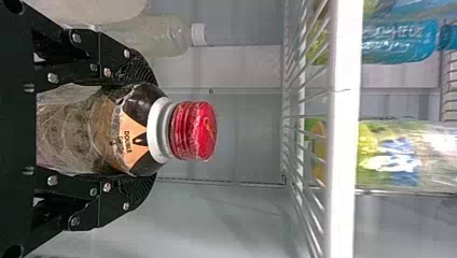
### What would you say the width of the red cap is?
31 mm.

